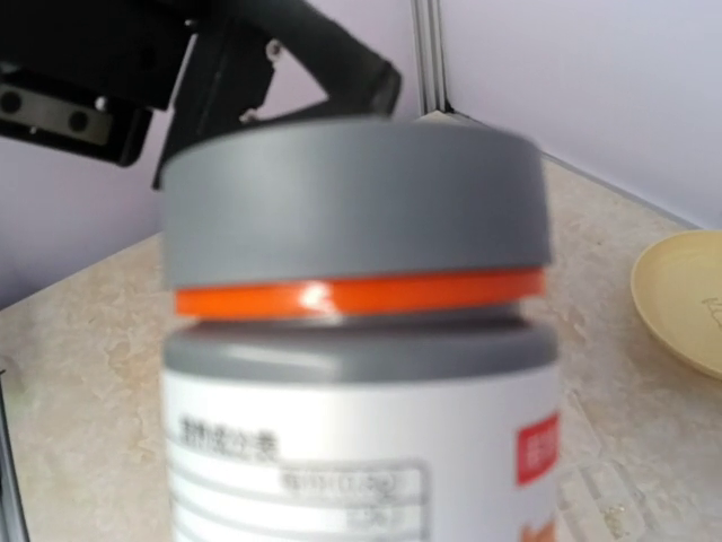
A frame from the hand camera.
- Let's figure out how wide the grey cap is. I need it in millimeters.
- 14 millimeters
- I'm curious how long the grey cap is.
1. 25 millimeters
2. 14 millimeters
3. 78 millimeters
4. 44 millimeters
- 4
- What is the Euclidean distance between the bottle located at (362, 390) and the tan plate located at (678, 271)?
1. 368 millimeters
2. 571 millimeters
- 2
